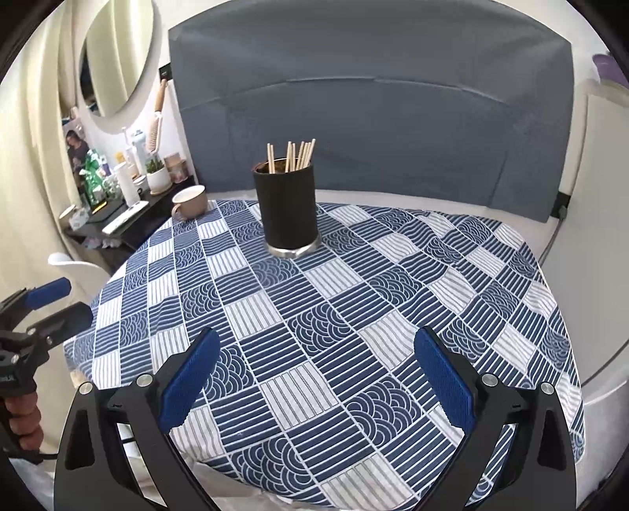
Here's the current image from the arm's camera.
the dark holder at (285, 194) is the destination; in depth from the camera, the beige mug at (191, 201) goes closer
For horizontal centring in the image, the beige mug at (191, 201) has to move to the right.
